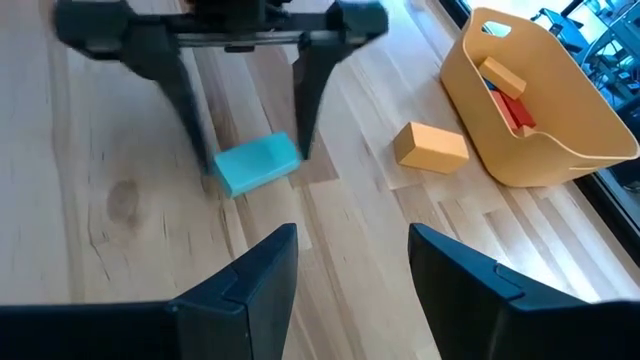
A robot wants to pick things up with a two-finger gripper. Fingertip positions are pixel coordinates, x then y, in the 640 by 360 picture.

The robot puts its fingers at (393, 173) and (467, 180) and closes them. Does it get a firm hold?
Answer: No

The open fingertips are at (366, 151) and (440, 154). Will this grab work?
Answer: No

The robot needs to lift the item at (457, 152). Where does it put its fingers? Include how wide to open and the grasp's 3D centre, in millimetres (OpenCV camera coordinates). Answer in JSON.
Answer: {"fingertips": [[391, 159], [461, 171]], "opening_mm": 80, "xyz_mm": [96, -15, 306]}

